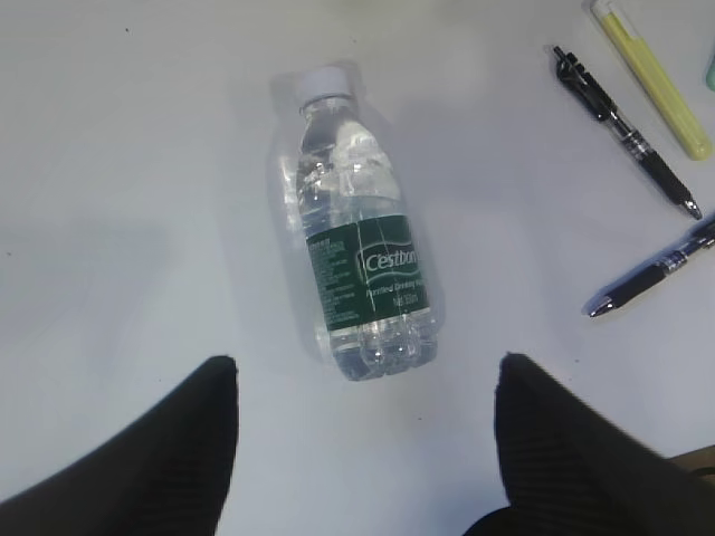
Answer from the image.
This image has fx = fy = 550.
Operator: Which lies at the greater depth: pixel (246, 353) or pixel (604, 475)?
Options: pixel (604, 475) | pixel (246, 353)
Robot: pixel (246, 353)
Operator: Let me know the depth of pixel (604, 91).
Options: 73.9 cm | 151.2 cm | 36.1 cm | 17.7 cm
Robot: 36.1 cm
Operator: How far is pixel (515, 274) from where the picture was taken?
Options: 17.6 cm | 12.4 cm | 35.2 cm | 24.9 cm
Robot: 35.2 cm
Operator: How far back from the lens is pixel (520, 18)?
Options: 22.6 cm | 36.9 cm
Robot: 36.9 cm
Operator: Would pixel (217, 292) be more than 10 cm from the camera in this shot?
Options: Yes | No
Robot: Yes
